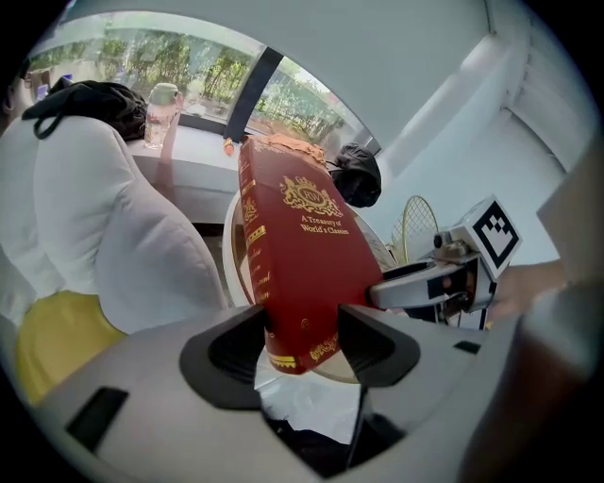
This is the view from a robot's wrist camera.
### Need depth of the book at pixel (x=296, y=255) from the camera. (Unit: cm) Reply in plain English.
The depth of the book at pixel (x=296, y=255) is 10.6 centimetres.

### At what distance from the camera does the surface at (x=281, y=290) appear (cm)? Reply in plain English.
The distance between the lens and the surface at (x=281, y=290) is 9.2 centimetres.

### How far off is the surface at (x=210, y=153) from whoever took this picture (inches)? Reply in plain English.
The estimated depth of the surface at (x=210, y=153) from the camera is 15.4 inches.

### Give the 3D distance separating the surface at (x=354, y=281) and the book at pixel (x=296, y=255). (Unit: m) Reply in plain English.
Going straight from the surface at (x=354, y=281) to the book at pixel (x=296, y=255) covers 0.062 metres.

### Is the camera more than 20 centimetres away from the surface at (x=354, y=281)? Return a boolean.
false

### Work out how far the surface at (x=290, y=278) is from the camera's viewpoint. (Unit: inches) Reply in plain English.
Along the camera's viewing axis, the surface at (x=290, y=278) is 3.8 inches out.

